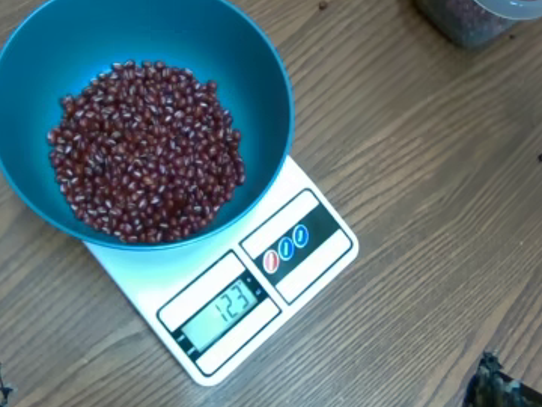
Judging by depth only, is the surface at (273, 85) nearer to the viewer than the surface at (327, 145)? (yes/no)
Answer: yes
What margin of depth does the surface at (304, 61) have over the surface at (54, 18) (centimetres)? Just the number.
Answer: 13.5
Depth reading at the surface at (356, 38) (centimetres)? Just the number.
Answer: 43.5
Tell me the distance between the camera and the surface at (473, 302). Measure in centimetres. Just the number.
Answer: 38.1
